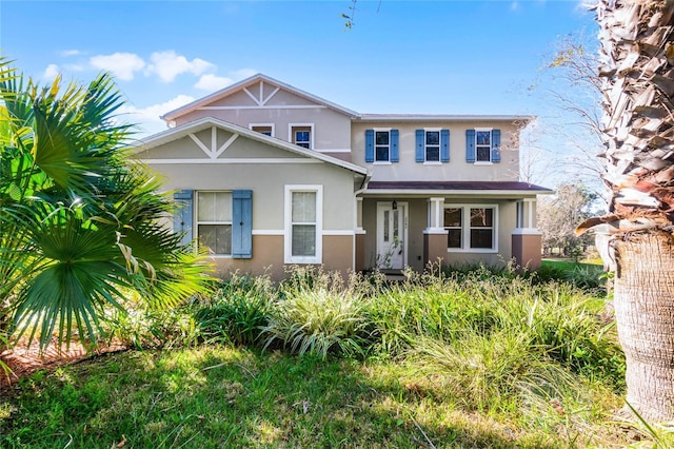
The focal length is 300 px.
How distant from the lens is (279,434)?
8.33 feet

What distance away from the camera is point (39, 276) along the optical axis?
2619mm

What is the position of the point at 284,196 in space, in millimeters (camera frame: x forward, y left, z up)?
(7586, 1318, 706)

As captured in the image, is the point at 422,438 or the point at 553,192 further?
the point at 553,192

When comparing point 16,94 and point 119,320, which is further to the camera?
point 119,320

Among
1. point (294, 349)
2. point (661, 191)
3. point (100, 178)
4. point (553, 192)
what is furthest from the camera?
point (553, 192)

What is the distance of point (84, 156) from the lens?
3.17m

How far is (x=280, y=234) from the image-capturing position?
7.59 m

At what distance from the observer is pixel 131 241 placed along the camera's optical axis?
355 centimetres

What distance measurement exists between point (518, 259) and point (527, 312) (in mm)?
7546

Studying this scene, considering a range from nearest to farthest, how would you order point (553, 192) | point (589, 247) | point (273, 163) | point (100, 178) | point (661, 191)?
point (661, 191) < point (100, 178) < point (273, 163) < point (553, 192) < point (589, 247)

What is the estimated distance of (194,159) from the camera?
7.57m

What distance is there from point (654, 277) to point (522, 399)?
1.60 metres

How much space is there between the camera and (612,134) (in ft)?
8.54

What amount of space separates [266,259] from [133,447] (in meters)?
5.33

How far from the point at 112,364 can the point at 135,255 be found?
1415 mm

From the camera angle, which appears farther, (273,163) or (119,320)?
(273,163)

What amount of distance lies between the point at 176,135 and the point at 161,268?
498 cm

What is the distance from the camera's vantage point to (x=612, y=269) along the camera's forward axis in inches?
99.6

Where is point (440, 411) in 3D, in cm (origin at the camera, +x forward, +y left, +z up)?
(285, -99, -178)

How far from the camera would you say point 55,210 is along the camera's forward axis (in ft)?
9.35

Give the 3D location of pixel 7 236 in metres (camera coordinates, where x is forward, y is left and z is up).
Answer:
(2.76, 3.03, -0.11)

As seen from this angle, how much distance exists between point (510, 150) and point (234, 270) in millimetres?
11197
